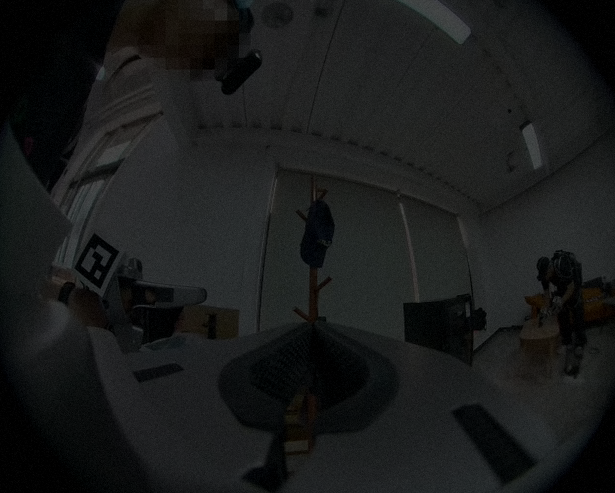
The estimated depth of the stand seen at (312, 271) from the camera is 0.59 m.
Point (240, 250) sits 1.21 m from the camera.
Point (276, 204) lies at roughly 1.56 m from the camera.
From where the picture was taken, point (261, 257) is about 1.36 m away.
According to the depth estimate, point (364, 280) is 1.51 m from the camera.
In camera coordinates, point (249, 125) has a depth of 1.47 m.
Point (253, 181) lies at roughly 1.41 m from the camera.
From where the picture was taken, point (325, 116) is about 1.37 m away.
